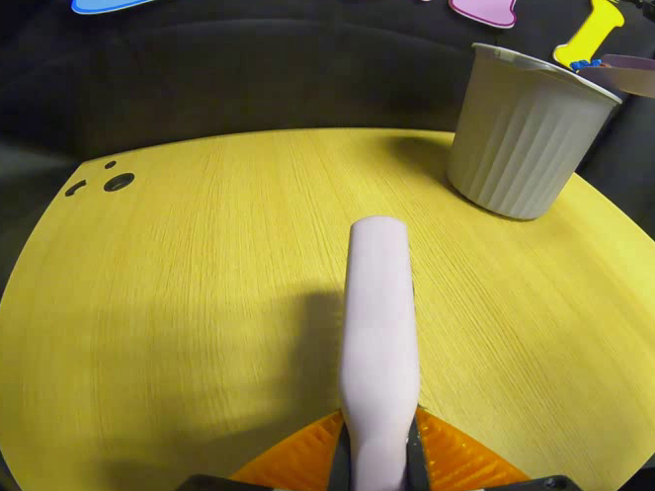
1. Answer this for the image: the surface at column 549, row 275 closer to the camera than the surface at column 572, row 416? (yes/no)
no
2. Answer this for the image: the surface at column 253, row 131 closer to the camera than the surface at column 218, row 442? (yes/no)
no
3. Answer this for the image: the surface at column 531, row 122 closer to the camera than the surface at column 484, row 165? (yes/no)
yes
